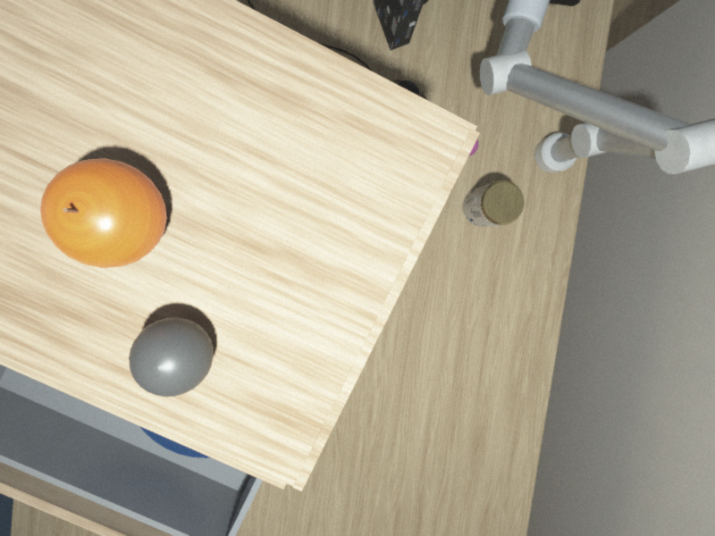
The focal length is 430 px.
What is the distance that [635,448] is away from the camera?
2.694 feet

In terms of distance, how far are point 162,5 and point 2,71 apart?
0.122m

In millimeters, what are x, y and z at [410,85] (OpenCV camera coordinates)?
(61, -209, 487)

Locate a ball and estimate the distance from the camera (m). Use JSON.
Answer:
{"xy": [171, 356], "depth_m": 0.268}

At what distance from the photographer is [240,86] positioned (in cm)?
30.7

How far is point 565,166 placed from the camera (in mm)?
778

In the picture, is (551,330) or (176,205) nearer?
(176,205)

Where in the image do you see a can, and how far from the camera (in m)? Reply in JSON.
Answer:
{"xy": [493, 204], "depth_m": 0.702}

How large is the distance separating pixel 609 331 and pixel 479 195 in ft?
1.623

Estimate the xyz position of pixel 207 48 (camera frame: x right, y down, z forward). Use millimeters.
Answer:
(-107, -157, 305)

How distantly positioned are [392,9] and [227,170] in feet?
1.724

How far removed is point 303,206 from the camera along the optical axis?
0.315m

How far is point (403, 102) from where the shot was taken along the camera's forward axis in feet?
1.026

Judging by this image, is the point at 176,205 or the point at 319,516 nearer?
the point at 176,205

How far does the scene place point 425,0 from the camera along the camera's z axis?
76.9cm

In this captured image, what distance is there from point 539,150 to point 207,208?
2.214ft

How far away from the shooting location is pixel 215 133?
0.309 metres

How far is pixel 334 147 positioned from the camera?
1.028 feet

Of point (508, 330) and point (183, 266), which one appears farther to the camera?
point (508, 330)
